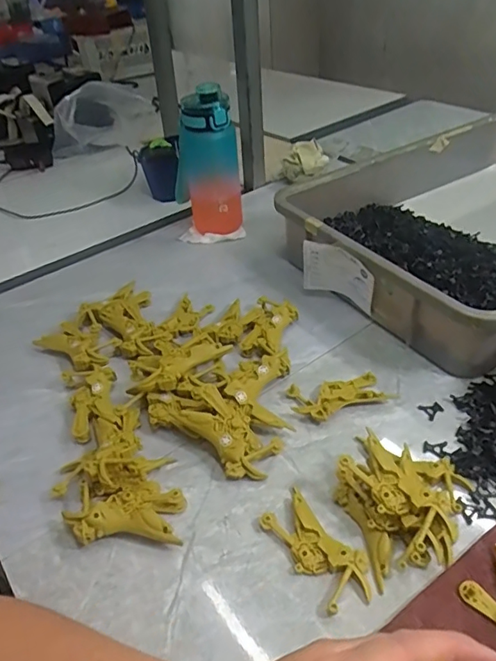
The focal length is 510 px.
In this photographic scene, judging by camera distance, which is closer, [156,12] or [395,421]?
[395,421]

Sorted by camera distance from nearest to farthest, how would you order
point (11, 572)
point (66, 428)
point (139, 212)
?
point (11, 572) → point (66, 428) → point (139, 212)

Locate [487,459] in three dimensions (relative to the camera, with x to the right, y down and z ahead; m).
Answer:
(0.215, 0.116, 0.458)

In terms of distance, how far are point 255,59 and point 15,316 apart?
546mm

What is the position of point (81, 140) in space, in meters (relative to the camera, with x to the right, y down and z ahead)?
(-0.371, -0.424, 1.139)

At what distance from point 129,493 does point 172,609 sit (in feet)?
0.33

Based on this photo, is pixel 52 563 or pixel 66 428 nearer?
pixel 52 563

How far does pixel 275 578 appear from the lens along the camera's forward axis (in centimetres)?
39.8

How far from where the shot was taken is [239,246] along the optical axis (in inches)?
31.50

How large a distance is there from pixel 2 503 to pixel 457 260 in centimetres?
60.1

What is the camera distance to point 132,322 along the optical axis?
63.6 centimetres

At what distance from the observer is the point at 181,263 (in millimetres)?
786

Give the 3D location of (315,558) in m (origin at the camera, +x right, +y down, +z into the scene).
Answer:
(0.053, 0.179, 0.402)

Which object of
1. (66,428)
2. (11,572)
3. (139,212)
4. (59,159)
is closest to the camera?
(11,572)

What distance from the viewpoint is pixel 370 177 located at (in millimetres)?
790

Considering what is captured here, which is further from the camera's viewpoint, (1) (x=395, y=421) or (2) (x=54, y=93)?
(2) (x=54, y=93)

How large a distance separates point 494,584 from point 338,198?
1.866ft

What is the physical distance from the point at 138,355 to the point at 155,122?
843 millimetres

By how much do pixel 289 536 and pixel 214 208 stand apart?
0.54 meters

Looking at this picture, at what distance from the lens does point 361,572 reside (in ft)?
1.28

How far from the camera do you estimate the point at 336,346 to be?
602mm

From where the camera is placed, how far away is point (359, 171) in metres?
0.76

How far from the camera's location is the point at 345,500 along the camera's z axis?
43.8 centimetres
